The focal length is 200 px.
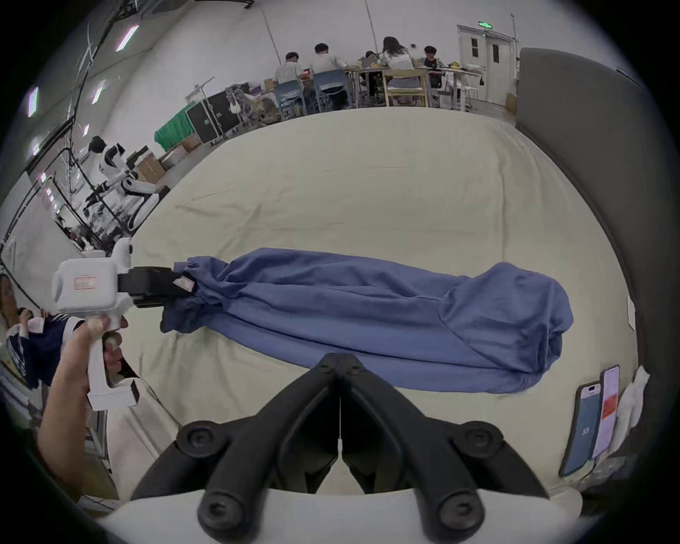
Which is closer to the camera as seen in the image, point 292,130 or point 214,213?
point 214,213

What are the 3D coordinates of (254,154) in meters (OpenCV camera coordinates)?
(-0.372, -0.516, 0.736)

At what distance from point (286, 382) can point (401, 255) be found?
0.24 meters

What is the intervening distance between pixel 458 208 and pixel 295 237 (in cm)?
32.0

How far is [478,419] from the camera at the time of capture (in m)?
0.15

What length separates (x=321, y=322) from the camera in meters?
0.26

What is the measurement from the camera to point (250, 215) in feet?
1.46

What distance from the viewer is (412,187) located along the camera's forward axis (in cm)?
38.8

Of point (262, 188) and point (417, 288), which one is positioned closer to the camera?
point (417, 288)

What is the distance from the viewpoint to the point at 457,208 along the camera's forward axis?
0.33 metres

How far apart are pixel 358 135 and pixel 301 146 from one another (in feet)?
0.70

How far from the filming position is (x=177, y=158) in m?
4.46

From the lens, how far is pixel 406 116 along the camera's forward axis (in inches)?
27.90

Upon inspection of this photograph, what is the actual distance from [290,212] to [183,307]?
0.28m

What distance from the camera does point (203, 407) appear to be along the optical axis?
217 mm

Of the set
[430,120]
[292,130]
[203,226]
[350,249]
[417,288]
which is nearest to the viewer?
[417,288]

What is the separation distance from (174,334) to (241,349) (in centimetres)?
18.7

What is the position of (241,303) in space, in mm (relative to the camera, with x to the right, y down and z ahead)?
(-157, 50, 295)

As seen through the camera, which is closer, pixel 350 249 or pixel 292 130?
pixel 350 249

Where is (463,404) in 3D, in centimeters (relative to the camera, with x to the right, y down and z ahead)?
(14.3, 15.3, 17.1)

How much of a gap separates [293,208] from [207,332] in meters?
0.30

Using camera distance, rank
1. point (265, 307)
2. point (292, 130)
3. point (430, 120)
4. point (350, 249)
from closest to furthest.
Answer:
point (265, 307)
point (350, 249)
point (430, 120)
point (292, 130)

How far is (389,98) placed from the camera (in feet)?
6.40
